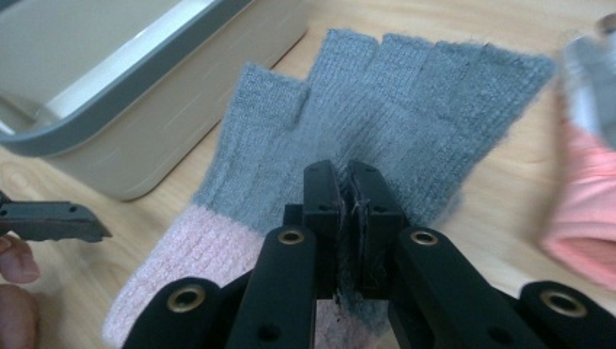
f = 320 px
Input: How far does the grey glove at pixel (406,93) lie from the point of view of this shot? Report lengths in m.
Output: approximately 0.101 m
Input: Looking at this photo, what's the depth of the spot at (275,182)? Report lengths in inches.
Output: approximately 4.1 in
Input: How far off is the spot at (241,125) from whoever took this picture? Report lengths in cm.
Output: approximately 11.5 cm
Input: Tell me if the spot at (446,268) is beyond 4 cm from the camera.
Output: yep
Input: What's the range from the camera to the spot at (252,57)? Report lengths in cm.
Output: approximately 26.0 cm
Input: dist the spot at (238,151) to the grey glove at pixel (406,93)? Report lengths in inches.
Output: approximately 2.4 in
